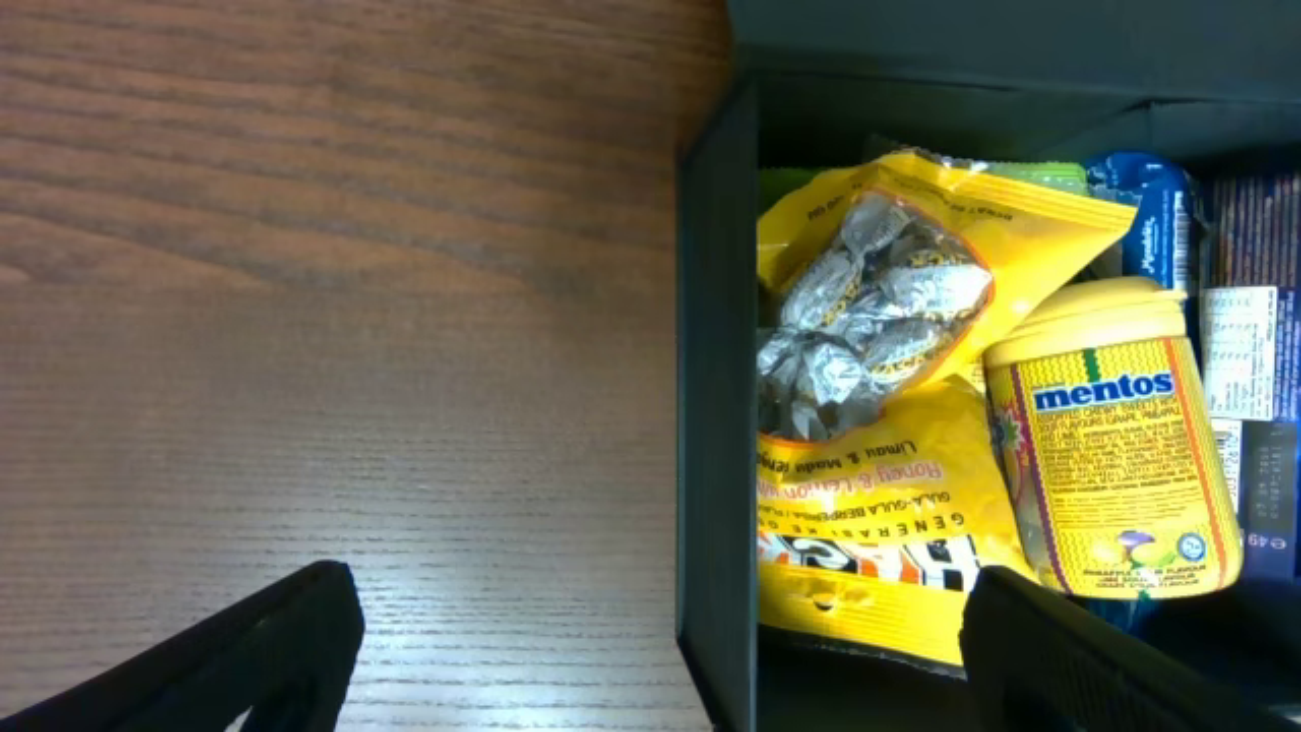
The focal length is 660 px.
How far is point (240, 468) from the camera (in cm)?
22.4
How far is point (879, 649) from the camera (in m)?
0.20
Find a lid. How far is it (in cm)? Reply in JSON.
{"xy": [1100, 314], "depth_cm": 19.2}
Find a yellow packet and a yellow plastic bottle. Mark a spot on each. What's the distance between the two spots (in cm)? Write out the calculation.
Yellow packet: at (887, 521), depth: about 17.9 cm
Yellow plastic bottle: at (1127, 525), depth: about 18.5 cm
Gap in the image plane: about 7.1 cm
Depth gap = 18.5 - 17.9 = 0.6 cm
Straight-line distance = sqrt(gap in the image plane^2 + depth gap^2) = sqrt(7.1^2 + 0.6^2) = 7.1 cm
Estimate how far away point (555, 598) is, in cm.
24.2
